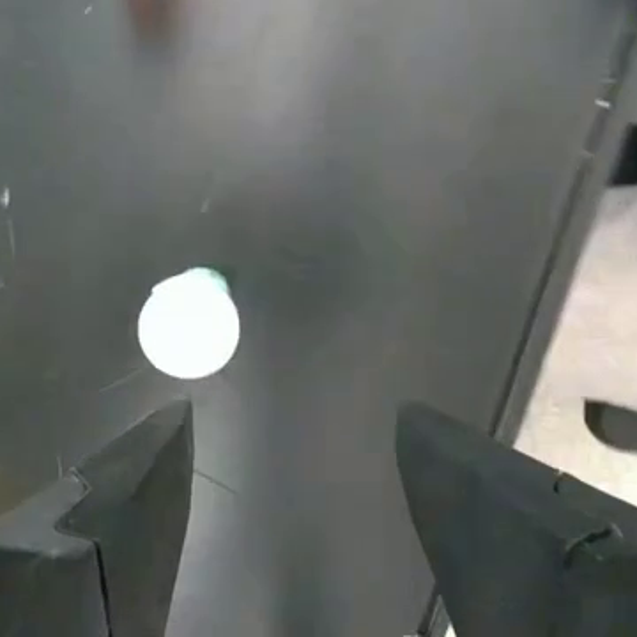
### 3 inches of clearance, enough for the white-capped bottle? (yes/no)
Yes

### Give me the depth of the white-capped bottle. Use a full sentence.
The white-capped bottle lies at roughly 6.2 inches from the camera.

